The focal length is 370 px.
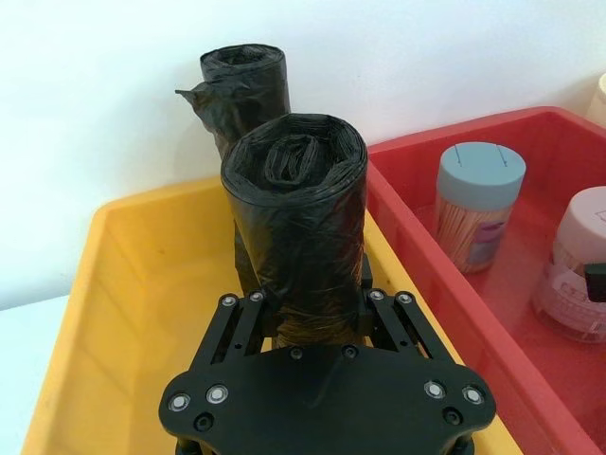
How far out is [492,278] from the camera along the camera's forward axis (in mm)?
269

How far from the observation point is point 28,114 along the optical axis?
221 millimetres

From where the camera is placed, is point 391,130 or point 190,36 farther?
point 391,130

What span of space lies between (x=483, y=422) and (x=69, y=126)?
0.261 meters

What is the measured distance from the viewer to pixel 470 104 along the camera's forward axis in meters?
0.293

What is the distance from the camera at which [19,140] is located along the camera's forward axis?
0.231m

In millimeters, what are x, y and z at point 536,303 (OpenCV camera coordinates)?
(150, 48, 237)

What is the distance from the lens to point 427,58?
0.260m

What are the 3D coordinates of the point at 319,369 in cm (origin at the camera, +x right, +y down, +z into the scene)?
(0.5, 4.1, 10.7)

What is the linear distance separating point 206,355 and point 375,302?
66 mm

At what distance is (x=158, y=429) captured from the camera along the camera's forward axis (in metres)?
0.215

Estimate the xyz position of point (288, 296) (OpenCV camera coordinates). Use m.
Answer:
(-0.005, 0.024, 0.134)

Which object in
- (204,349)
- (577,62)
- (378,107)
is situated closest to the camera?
(204,349)

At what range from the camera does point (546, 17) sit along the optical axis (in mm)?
268

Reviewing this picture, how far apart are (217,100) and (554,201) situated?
0.295 meters

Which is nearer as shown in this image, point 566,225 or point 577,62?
point 566,225

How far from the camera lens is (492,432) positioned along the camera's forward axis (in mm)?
132

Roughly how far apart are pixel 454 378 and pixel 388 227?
145 millimetres

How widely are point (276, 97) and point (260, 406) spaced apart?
141 mm

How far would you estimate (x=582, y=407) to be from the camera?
19.7 cm

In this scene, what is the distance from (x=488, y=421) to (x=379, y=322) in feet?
0.178

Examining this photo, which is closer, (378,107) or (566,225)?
(566,225)

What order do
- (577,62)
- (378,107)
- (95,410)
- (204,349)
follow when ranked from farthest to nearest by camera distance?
(577,62) > (378,107) > (95,410) > (204,349)
